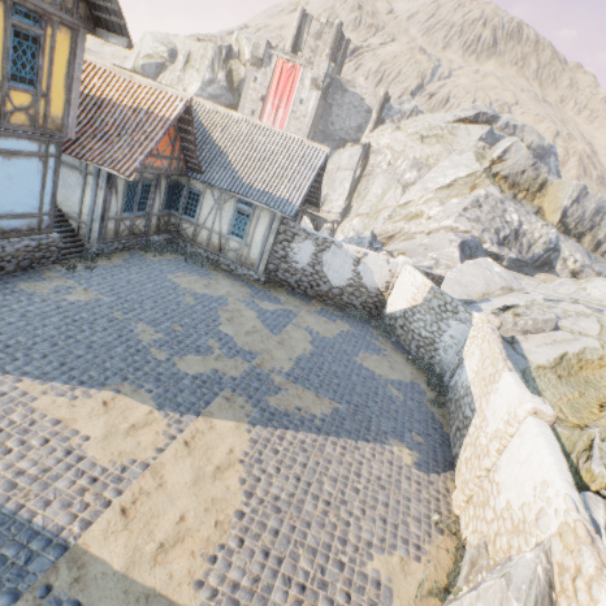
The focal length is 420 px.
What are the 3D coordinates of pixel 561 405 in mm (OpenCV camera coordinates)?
(7858, 3113, 12330)

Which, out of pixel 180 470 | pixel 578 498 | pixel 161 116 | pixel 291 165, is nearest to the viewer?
pixel 578 498

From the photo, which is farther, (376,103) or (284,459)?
(376,103)

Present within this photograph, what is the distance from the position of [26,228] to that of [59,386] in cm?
646

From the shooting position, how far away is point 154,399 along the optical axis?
960 centimetres

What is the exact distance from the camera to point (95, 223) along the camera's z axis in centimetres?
1558

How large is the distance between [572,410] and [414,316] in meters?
7.21

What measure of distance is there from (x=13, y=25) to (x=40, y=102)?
6.00 ft

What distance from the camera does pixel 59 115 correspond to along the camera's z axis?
12.6 metres

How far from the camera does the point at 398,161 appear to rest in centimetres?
4434

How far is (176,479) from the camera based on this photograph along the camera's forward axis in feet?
25.4

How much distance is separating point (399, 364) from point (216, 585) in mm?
11486

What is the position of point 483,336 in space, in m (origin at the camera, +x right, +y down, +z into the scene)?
(6.07, 1.13, 13.82)

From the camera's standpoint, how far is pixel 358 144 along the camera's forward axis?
50583mm

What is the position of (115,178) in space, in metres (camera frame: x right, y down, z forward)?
(-6.73, -4.43, 15.37)

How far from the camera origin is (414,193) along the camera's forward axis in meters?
37.8

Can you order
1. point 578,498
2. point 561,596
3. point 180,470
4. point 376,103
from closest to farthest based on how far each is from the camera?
point 561,596 → point 578,498 → point 180,470 → point 376,103

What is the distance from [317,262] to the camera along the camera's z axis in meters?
19.4

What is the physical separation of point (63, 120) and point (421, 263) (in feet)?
57.7

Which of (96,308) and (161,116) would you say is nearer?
(96,308)

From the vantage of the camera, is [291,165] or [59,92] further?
[291,165]

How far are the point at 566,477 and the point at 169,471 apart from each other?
7024 millimetres

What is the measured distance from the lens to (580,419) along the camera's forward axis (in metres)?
12.0
